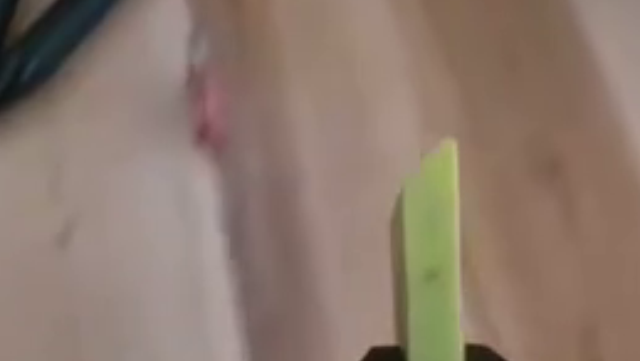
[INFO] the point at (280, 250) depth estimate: 158 mm
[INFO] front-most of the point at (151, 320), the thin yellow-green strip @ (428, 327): the thin yellow-green strip @ (428, 327)
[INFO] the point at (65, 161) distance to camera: 167 mm
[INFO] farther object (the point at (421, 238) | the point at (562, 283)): the point at (562, 283)
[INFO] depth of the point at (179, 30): 183 mm
